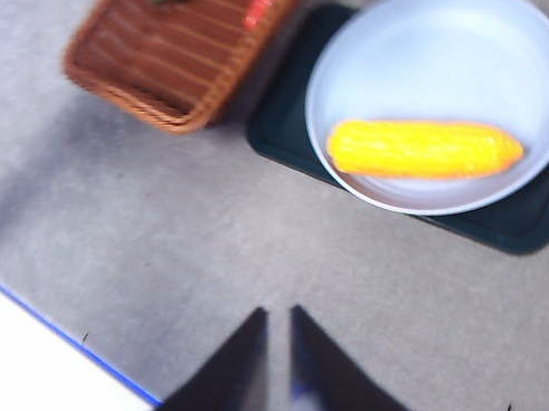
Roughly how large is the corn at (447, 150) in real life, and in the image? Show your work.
True span ≈ 13.9 cm
Endpoints: (328, 150), (523, 150)
Span in the image = 523 − 328 = 195 px
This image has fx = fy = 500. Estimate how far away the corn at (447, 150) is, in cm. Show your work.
Distance from the camera = focal length × true span ÷ span in the image = 500 × 13.9 ÷ 195 = 35.6 cm
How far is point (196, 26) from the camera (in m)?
0.526
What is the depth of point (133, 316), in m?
0.443
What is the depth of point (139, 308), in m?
0.443
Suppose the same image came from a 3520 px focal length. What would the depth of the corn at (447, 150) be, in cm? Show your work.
Distance from the camera = focal length × true span ÷ span in the image = 3520 × 13.9 ÷ 195 = 250.9 cm
